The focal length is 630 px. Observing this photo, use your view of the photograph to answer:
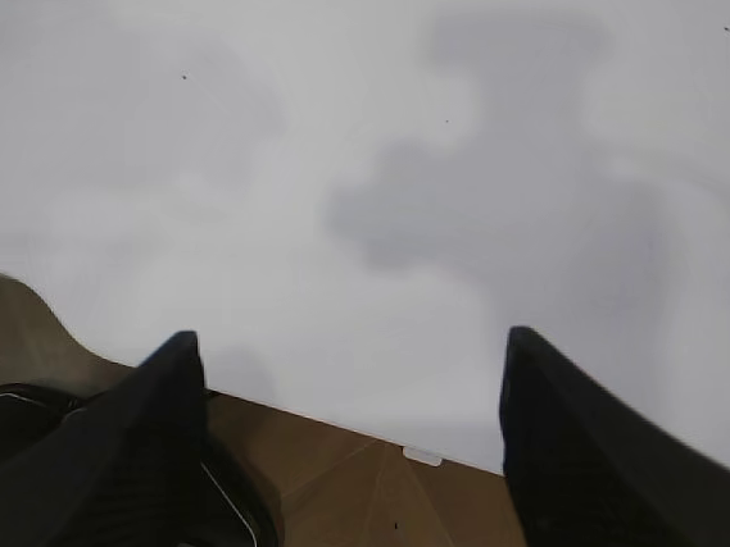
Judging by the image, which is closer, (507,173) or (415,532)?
(507,173)

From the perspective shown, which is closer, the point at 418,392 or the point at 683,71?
the point at 418,392

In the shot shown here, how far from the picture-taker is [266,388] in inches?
12.05

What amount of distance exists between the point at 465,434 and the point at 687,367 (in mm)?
119

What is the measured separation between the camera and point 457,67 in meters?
0.354

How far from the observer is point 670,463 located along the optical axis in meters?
0.077

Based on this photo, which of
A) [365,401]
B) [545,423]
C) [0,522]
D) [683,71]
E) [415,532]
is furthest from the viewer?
[415,532]

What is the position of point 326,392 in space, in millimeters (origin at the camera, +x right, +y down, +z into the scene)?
(-19, 57, 307)

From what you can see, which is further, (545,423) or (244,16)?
(244,16)

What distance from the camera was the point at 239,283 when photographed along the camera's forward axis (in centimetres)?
31.6

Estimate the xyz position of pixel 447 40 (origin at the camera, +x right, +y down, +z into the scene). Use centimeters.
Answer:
(4.7, -13.4, 35.8)

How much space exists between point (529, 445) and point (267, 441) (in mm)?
1006

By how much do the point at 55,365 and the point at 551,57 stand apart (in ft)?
3.533

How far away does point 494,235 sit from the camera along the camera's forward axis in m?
0.332

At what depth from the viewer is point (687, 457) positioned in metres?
0.079

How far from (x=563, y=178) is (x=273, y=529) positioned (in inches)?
33.52

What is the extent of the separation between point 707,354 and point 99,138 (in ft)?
1.091

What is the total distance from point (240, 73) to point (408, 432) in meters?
0.210

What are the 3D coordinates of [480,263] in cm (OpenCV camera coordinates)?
(6.0, -0.5, 32.8)

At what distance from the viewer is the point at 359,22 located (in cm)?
35.6

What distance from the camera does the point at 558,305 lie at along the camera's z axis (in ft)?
1.070

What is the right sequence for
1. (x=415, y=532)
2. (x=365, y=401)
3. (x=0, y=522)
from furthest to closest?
1. (x=415, y=532)
2. (x=365, y=401)
3. (x=0, y=522)

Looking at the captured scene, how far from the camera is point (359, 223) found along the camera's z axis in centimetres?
32.8
